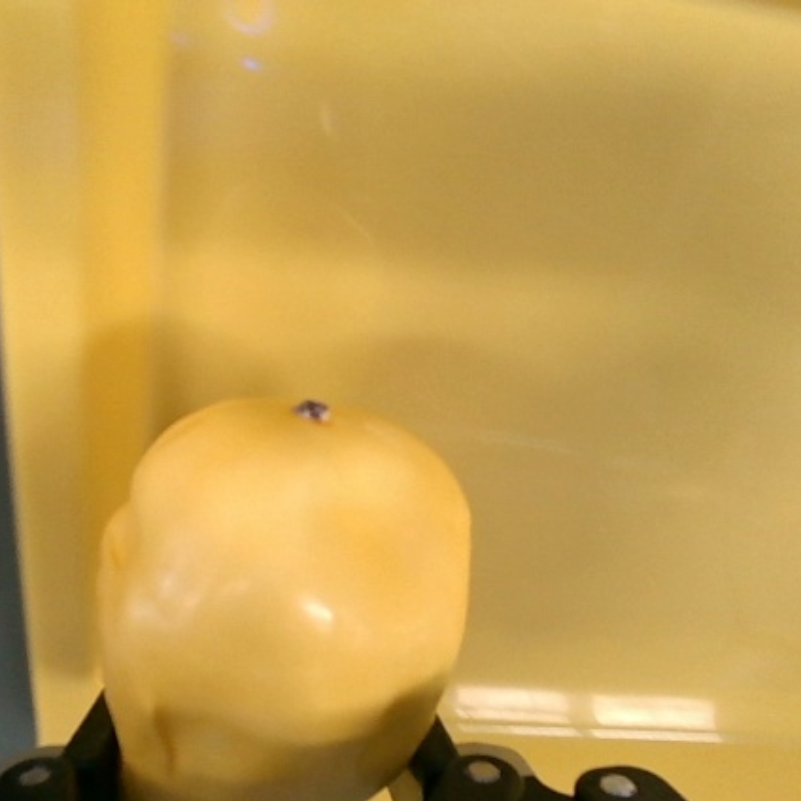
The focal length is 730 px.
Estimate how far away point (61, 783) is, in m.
0.115
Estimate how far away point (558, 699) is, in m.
0.240
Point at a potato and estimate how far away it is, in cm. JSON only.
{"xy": [282, 626], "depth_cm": 10.1}
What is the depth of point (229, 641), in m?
0.102
